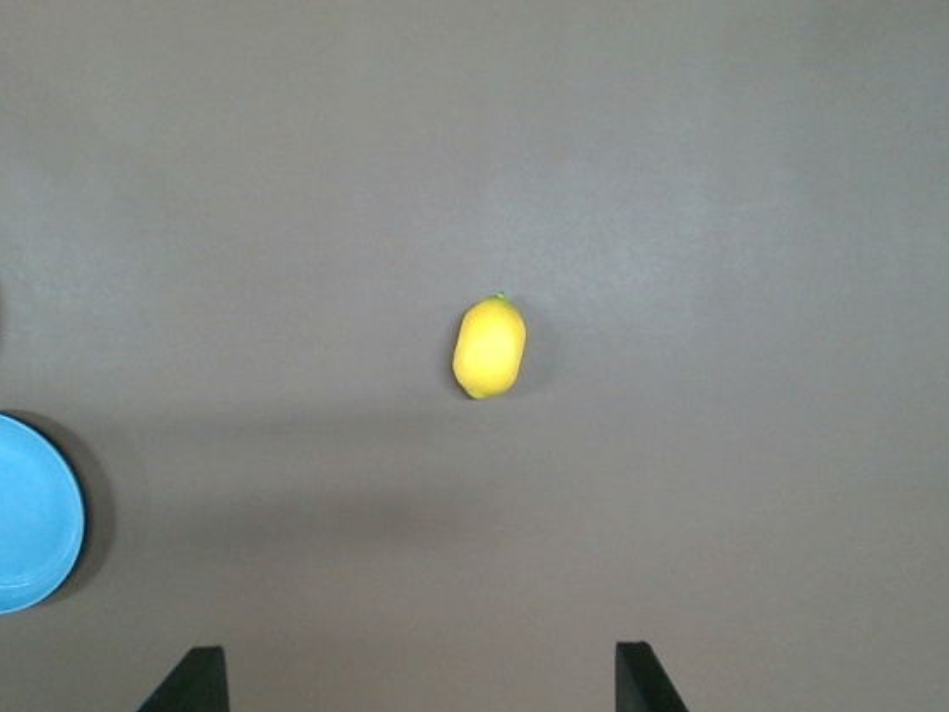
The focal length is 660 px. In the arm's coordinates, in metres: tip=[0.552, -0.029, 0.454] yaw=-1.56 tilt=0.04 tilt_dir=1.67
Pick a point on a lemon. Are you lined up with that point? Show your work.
Lemon: pixel (494, 332)
Going straight down, the gripper lands at: (472, 417)
Gap right in the image ≈ 0.021 m
Gap up in the image ≈ 0.079 m
Image right, in the arm's axes = (cos(yaw), sin(yaw)) = (cos(-1.56), sin(-1.56)) = (0.011, -1.000)
Image up, in the arm's axes = (-sin(yaw), cos(yaw)) = (1.000, 0.011)
Move = gap right * image right + gap up * image up = 0.021 * (0.011, -1.000) + 0.079 * (1.000, 0.011) = (0.079, -0.020) m
New position = tip + move = (0.552, -0.029) + (0.079, -0.020) = (0.631, -0.049) m
Distance to move = sqrt(0.079^2 + (-0.020)^2) = 0.081 m
Lined up (within 0.02 m)? 0.081 >= 0.02, so no
